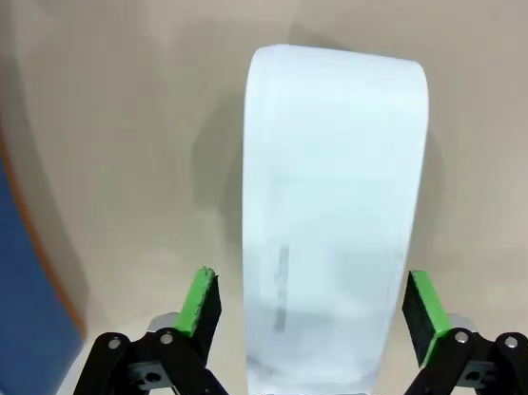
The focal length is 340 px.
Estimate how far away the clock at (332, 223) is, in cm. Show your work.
True size ≈ 4.4 cm
Edge pixels: (242, 220), (412, 226)
Size in pixels = √((412 - 242)² + (226 - 220)²) = 170 px
Distance = focal length × true size / size in pixels = 340 × 4.4 / 170 = 8.8 cm
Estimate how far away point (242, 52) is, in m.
0.142
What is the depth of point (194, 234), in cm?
17.1
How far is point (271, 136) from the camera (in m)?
0.080
